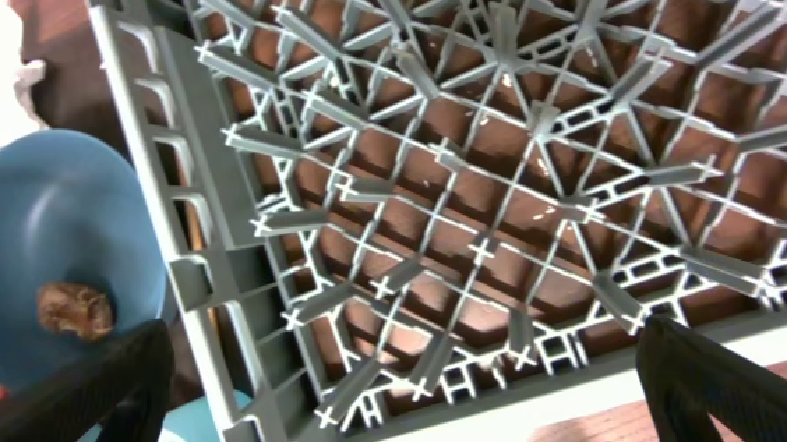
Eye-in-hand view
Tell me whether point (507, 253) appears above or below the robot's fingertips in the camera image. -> Above.
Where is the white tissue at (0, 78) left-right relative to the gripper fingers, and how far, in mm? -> 336 mm left.
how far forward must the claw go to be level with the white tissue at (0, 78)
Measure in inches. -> Approximately 11.8 in.
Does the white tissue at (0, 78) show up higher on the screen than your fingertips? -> Yes.
